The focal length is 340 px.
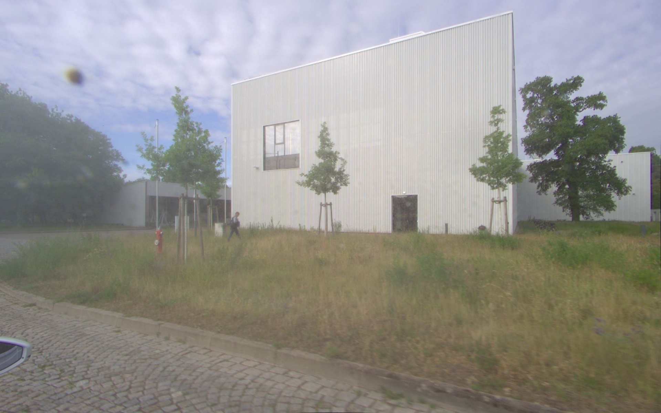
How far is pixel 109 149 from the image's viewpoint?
4755cm

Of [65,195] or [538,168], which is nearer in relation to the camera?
[65,195]

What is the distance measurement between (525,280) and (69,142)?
46922mm

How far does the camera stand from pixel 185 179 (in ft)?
35.8

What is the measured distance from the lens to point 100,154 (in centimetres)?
3947

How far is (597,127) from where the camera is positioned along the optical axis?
168ft

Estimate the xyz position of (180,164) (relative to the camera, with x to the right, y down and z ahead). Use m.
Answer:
(-4.42, -1.36, 9.90)

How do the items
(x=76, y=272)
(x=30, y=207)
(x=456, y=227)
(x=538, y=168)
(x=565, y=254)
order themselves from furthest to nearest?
1. (x=538, y=168)
2. (x=30, y=207)
3. (x=456, y=227)
4. (x=76, y=272)
5. (x=565, y=254)

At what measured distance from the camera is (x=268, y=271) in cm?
843

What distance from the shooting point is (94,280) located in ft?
22.4

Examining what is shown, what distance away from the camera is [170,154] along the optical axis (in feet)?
32.4

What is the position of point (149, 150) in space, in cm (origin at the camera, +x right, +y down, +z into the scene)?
(-519, -171, 965)

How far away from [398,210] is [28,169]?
37.9m

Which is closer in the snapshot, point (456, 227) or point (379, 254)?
point (379, 254)

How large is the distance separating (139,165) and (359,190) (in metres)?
19.2

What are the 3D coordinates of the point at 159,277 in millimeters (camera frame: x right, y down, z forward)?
(-3877, 1417, 7643)

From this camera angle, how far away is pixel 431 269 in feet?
20.6

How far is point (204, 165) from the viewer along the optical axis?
10.1 m

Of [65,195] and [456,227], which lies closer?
[456,227]

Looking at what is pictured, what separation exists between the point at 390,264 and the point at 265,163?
85.8ft

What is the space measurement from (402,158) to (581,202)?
41887 millimetres

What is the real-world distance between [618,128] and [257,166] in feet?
171

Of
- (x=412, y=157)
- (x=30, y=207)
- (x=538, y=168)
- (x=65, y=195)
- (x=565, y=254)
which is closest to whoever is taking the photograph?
(x=565, y=254)
